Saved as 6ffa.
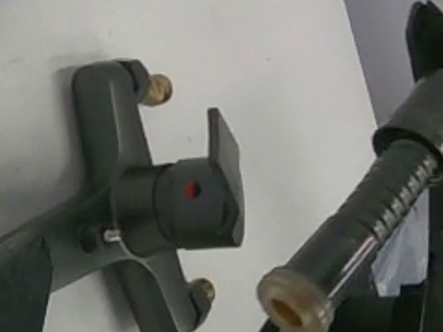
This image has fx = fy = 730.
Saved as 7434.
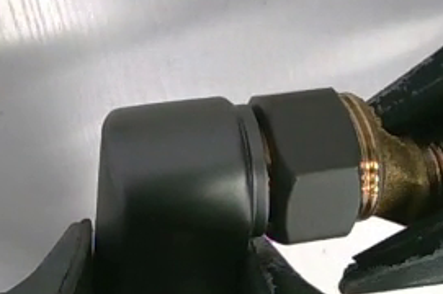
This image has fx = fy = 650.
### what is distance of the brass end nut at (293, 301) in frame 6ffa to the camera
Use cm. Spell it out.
fifteen centimetres

